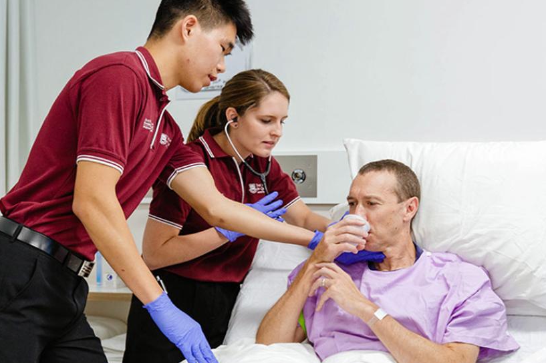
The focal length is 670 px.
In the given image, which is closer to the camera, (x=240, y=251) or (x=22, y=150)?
(x=240, y=251)

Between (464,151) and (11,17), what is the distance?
69.9 inches

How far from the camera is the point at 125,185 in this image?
5.01 ft

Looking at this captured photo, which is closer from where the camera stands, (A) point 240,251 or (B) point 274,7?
(A) point 240,251

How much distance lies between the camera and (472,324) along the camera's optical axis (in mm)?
1536

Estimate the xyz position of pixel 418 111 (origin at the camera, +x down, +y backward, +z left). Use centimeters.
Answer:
(-24, -230, -50)

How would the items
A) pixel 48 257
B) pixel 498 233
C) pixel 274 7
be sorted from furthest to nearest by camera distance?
1. pixel 274 7
2. pixel 498 233
3. pixel 48 257

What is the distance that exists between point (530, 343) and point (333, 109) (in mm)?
1093

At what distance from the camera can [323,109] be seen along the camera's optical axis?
2.41 m

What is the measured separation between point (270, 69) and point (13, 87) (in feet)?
3.21

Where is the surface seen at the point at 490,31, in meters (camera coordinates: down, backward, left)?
(-0.50, -2.24, -0.73)

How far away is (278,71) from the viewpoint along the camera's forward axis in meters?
2.47

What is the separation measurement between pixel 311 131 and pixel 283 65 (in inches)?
10.5

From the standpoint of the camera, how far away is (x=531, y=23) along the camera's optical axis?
2202mm

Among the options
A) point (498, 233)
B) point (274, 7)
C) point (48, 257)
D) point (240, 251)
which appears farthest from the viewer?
point (274, 7)

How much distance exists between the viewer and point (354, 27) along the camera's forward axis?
238 cm

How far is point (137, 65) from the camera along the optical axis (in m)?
1.48

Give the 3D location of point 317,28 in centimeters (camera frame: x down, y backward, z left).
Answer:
(-55, -243, -16)

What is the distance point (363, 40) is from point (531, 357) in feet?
4.17

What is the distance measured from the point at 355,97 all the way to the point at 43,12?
4.36 feet

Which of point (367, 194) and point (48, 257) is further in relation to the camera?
point (367, 194)

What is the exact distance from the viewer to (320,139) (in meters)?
2.41

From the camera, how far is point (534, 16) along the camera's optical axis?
220 centimetres
